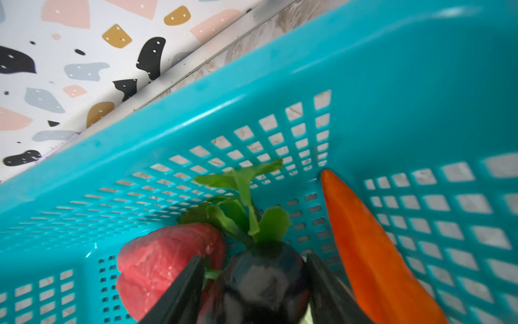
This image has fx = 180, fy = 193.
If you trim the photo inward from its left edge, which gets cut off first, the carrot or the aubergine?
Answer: the aubergine
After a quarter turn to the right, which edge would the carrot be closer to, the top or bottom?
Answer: bottom
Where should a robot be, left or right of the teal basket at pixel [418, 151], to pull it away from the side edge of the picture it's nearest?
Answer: left
